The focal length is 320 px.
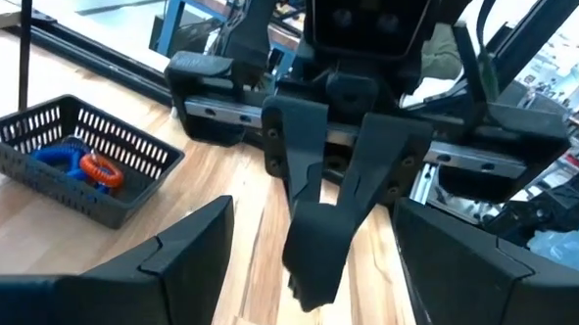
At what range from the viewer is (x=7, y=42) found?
476 mm

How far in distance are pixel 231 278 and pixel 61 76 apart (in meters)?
0.404

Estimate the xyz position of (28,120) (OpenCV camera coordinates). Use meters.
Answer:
(-0.270, -0.043, 0.321)

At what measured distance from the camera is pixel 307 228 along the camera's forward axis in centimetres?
10.8

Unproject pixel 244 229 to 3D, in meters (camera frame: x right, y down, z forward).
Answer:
(-0.056, 0.084, 0.396)

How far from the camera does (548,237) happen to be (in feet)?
5.541

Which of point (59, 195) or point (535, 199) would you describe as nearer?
point (59, 195)

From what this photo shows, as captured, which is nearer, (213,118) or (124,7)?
(213,118)

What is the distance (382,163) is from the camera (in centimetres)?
13.5

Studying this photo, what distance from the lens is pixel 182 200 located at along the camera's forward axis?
388mm

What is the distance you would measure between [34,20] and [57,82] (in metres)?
0.159

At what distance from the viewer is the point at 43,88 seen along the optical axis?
432 millimetres

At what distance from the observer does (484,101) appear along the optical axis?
143mm

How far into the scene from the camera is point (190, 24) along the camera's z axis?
1570mm

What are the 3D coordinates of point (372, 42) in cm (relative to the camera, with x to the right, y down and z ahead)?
(3.8, -5.5, 14.5)

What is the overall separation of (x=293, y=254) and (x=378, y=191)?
0.159 ft

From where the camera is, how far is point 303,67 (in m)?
0.156

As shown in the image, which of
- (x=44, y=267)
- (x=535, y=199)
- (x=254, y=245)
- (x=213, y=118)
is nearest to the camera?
(x=213, y=118)

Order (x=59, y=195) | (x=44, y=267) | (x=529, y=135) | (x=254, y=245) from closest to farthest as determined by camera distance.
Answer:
(x=529, y=135)
(x=44, y=267)
(x=59, y=195)
(x=254, y=245)

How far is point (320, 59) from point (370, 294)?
342mm

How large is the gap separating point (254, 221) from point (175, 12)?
130.5cm

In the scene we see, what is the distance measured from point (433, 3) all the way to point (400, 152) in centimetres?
5.9

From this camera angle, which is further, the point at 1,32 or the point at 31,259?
the point at 1,32
